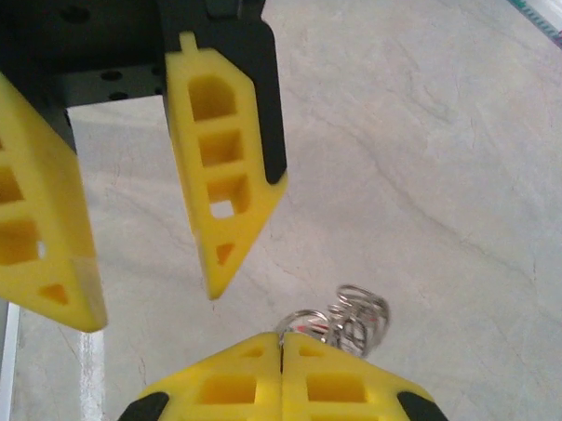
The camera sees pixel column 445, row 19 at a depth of 560 millimeters.
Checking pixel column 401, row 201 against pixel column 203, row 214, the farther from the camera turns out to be pixel column 401, row 201.
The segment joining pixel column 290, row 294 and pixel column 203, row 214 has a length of 238 millimeters.
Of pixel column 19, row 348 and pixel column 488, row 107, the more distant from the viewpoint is pixel column 488, row 107.
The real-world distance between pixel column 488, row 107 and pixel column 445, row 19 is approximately 194 millimeters.
